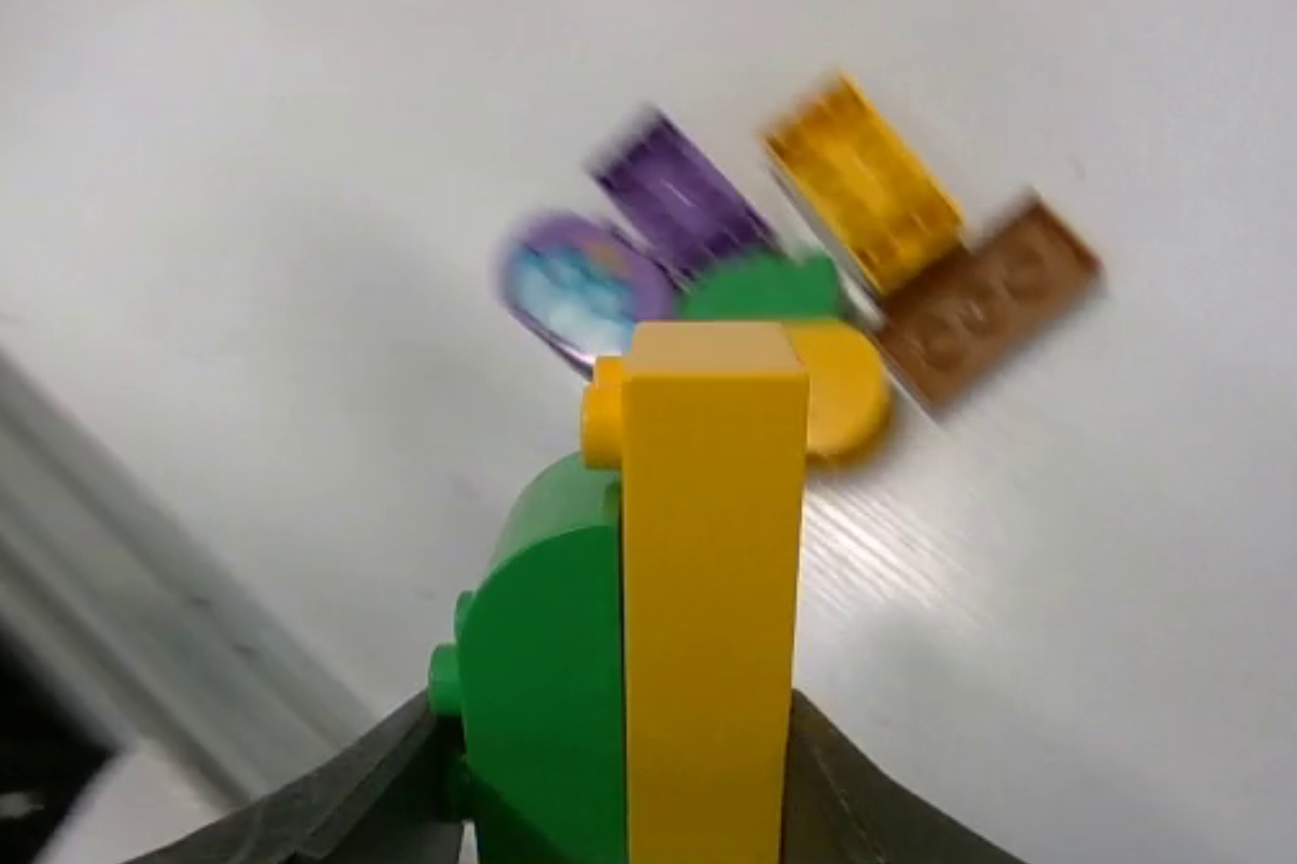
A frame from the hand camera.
object width the yellow lego near (834, 148) (inches) ... 1.2
the purple lego near (669, 189) grip opening (inches) ... 1.2
distance from camera to the yellow lego near (834, 148) (inches) ... 11.8
direct distance the green lego near (524, 677)–the yellow lego near (834, 148) (inches) ... 9.4
